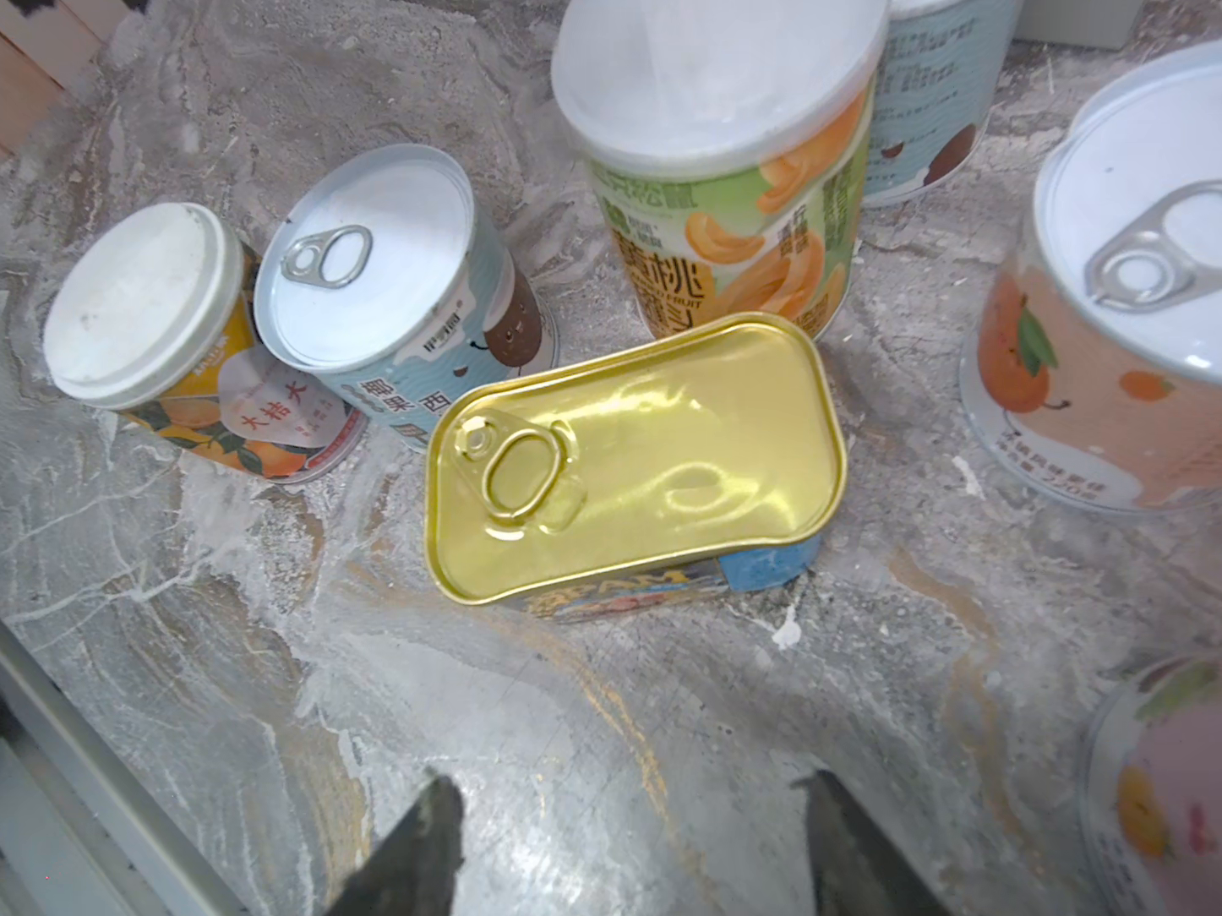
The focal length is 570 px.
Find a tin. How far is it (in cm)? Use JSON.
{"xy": [640, 451], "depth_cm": 13.5}
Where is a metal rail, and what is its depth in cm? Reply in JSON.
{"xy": [78, 730], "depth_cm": 21.4}
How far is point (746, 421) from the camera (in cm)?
13.0
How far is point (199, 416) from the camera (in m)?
0.181
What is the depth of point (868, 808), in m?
0.140
